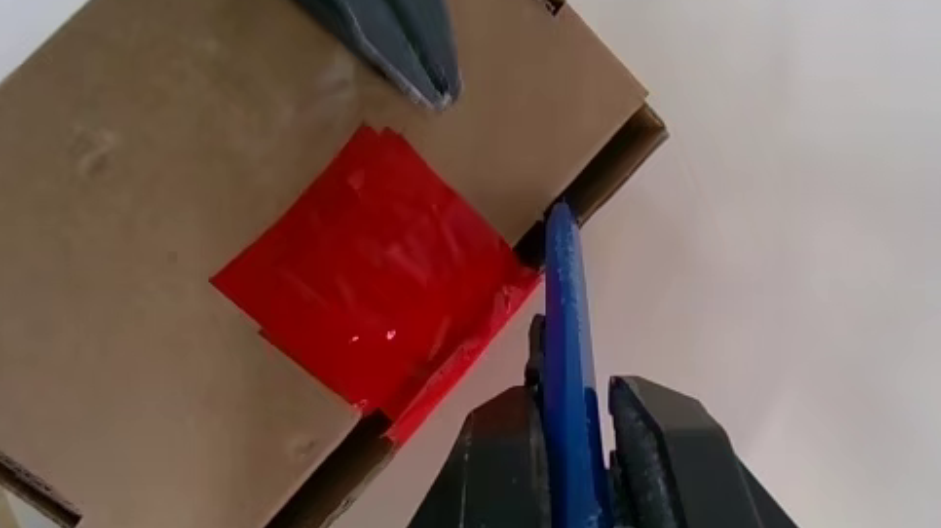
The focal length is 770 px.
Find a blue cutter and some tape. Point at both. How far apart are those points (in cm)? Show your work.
Blue cutter: at (571, 365), depth ≈ 8.6 cm
Tape: at (367, 267), depth ≈ 12.4 cm
Difference across the image ≈ 3.5 cm
Depth difference = 12.4 - 8.6 = 3.8 cm
Total distance = sqrt(difference across the image^2 + depth difference^2) = sqrt(3.5^2 + 3.8^2) = 5.2 cm
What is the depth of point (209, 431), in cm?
11.8
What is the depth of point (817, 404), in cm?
18.7
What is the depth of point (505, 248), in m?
0.131
